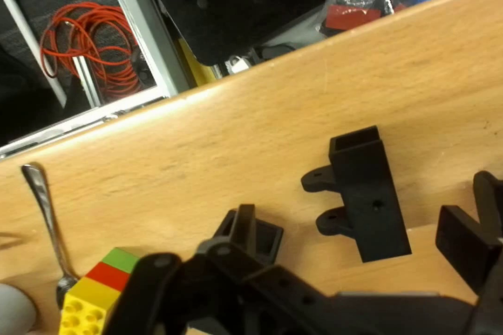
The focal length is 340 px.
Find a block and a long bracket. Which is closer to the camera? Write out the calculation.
Block: at (105, 273), depth ≈ 26.4 cm
Long bracket: at (367, 220), depth ≈ 20.4 cm
Compare the depths: 20.4 < 26.4
Answer: long bracket
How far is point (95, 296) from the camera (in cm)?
24.7
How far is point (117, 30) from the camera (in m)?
1.16
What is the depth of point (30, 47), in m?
1.20
